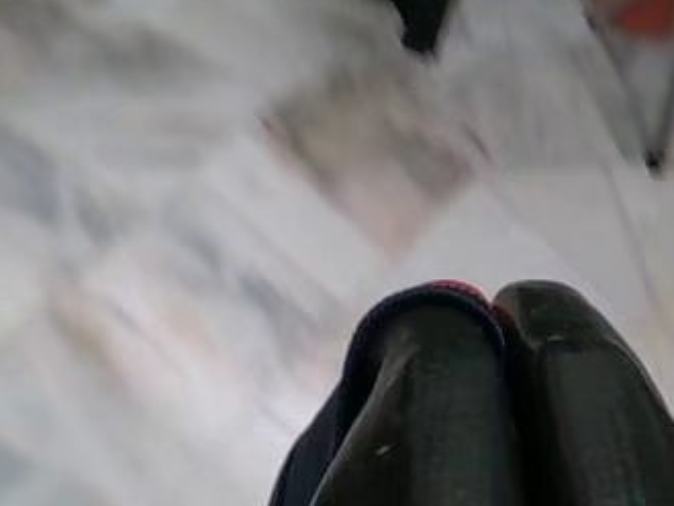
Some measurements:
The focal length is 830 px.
(1) Depth of the point at (354, 176) from the viewer? No need to be exact.
Solution: 1172 mm
(2) Which object, the point at (148, 282) or the point at (387, 149), has more distance to the camera?
Solution: the point at (387, 149)
(3) the depth at the point at (244, 119)? No need to be exact.
Solution: 1217 mm
